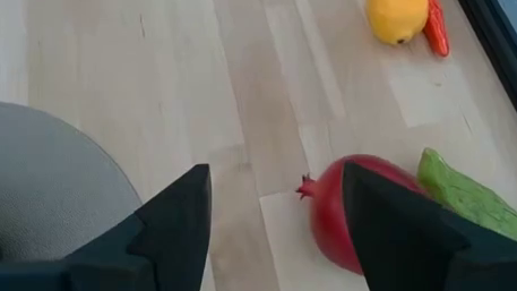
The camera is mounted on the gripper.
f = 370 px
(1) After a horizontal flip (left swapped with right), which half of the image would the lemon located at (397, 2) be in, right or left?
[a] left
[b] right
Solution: a
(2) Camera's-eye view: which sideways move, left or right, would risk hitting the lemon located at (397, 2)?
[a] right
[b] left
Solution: a
